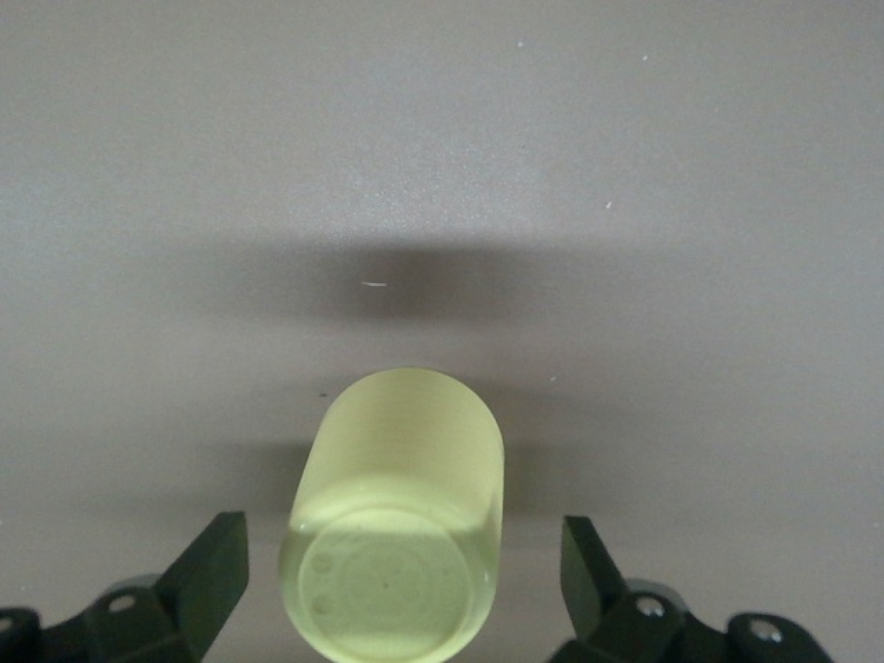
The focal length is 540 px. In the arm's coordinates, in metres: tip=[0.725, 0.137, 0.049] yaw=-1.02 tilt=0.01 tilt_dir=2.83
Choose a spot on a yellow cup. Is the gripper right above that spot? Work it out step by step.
Yellow cup: at (397, 540)
Going straight down, the gripper lands at: (410, 528)
Error right in the image ≈ 0.000 m
Error up in the image ≈ 0.013 m (measured parallel to the ground, though from here the point appears below the landing spot)
Image right, in the arm's axes = (cos(yaw), sin(yaw)) = (cos(-1.02), sin(-1.02)) = (0.523, -0.852)
Image up, in the arm's axes = (-sin(yaw), cos(yaw)) = (0.852, 0.523)
Move = error right * image right + error up * image up = 0.000 * (0.523, -0.852) + 0.013 * (0.852, 0.523) = (0.011, 0.007) m
New position = tip + move = (0.725, 0.137) + (0.011, 0.007) = (0.736, 0.144) m
Distance to move = sqrt(0.011^2 + 0.007^2) = 0.013 m
Lined up (within 0.02 m)? 0.013 < 0.02, so yes
